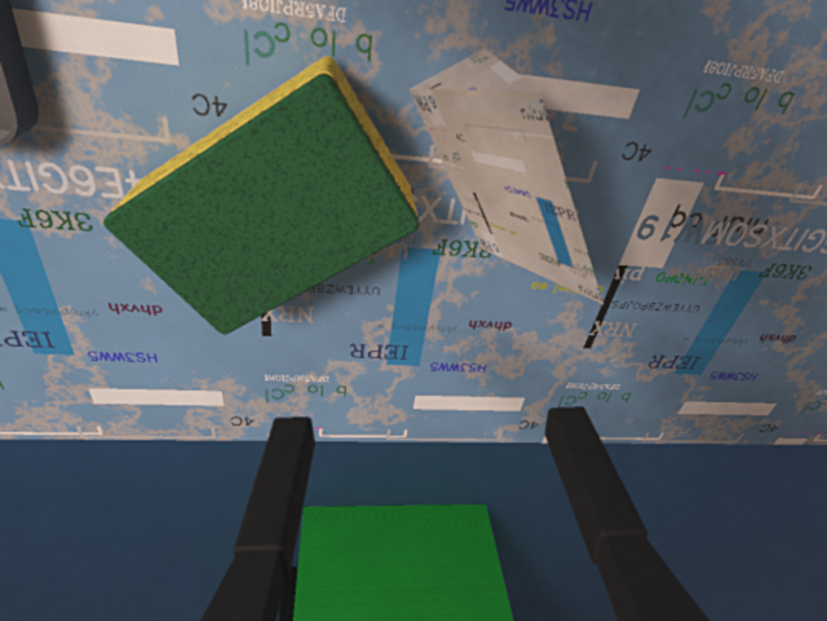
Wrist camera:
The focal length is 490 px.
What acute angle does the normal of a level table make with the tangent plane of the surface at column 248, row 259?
About 90 degrees

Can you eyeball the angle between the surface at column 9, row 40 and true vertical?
About 0 degrees

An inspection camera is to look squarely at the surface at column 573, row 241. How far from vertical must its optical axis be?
About 65 degrees

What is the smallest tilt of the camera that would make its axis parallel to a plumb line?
About 37 degrees

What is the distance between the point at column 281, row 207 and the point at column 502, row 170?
About 8 cm

